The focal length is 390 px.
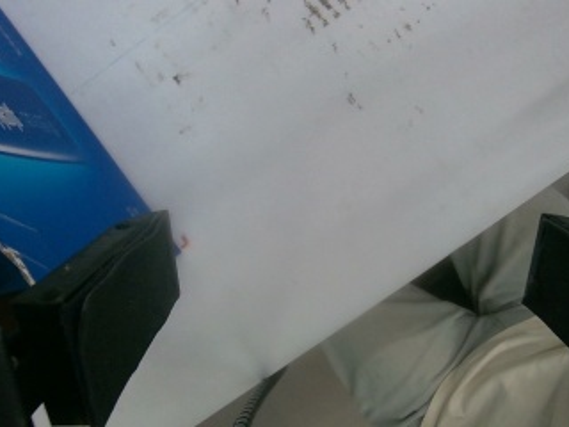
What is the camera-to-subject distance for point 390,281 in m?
0.340

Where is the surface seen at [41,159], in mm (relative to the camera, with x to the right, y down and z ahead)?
(-145, -33, 242)

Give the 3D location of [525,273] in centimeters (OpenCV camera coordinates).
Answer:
(30.2, 7.5, 46.0)

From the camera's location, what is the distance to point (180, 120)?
1.076 ft

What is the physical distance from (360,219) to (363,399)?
0.300 metres

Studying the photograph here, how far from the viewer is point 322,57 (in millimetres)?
318

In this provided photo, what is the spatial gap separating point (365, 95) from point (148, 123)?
7.18 inches

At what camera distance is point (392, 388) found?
47.6cm

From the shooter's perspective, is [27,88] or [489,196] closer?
[27,88]

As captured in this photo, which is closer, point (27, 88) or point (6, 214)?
point (6, 214)

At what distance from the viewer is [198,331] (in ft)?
1.154

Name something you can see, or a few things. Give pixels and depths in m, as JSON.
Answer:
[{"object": "white sheet", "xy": [336, 134], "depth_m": 0.325}, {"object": "blue box", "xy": [8, 152], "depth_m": 0.219}]

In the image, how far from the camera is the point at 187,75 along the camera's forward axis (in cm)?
32.3

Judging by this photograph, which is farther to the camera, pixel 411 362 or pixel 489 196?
pixel 411 362

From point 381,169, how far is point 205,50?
176mm

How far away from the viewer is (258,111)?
325 millimetres

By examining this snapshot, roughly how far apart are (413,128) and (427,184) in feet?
0.162

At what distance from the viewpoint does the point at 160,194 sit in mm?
337
